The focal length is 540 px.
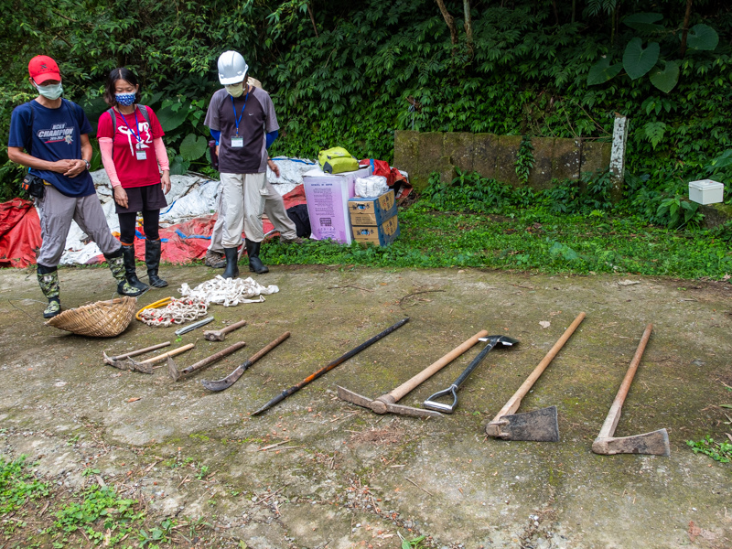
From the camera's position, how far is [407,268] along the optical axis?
518 cm

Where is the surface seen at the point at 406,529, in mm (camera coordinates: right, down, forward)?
(155, 965, 2059)

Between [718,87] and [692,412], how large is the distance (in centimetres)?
577

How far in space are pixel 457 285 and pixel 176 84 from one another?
23.9ft

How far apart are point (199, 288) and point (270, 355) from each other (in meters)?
1.46

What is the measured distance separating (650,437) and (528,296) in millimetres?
2035

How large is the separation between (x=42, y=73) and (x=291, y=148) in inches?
229

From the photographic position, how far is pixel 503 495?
2.18 metres

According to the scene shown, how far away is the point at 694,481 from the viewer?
7.13 feet

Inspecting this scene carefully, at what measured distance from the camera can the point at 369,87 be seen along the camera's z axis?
29.1ft

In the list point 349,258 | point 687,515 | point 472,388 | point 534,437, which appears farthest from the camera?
point 349,258

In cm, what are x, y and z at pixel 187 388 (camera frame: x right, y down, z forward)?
(-104, 66, 320)

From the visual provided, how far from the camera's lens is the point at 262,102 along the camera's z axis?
16.4ft

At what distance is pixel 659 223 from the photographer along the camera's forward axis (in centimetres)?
624

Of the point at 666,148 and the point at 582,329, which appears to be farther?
the point at 666,148

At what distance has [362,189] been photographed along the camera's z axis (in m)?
5.81

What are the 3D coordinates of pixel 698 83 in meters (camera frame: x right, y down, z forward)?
(4.19, -2.40, 6.77)

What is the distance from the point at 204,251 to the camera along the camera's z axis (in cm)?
617

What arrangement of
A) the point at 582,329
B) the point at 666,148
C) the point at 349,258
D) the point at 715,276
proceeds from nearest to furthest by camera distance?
1. the point at 582,329
2. the point at 715,276
3. the point at 349,258
4. the point at 666,148

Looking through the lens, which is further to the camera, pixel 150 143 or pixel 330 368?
pixel 150 143

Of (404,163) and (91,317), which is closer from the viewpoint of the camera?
(91,317)

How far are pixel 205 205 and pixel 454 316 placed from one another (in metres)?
4.83

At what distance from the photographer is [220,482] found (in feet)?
7.80
